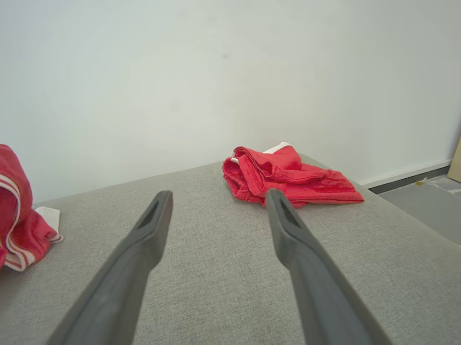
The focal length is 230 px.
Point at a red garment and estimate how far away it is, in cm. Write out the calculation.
Position in the image: (258, 171)
Edge pixels: (225, 180), (337, 171)
Span in pixels = √((337 - 225)² + (180 - 171)²) = 112 px
True span ≈ 16.6 cm
Depth = focal length × true span / span in pixels = 230 × 16.6 / 112 = 34.1 cm
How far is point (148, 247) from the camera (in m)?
0.083
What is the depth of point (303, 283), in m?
0.072
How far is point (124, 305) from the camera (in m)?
0.064
